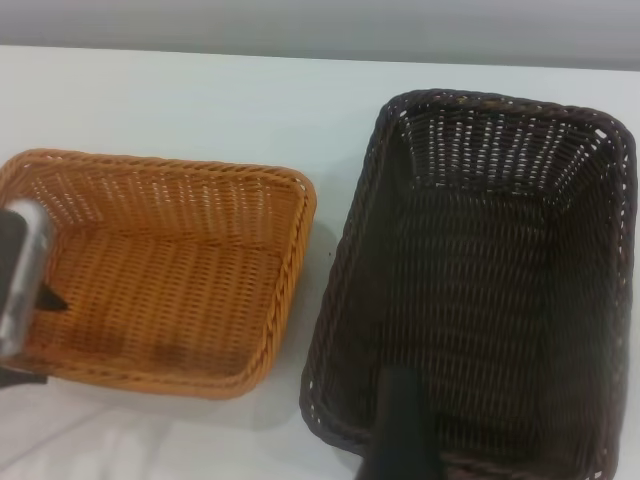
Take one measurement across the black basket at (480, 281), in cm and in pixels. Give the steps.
True size ≈ 20.1 cm
Edge pixels: (332, 267), (630, 308)
Apparent size = sqrt((630 - 332)^2 + (308 - 267)^2) = 301 px
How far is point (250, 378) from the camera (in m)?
0.41
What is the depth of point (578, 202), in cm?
51.5
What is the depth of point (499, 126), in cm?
51.6
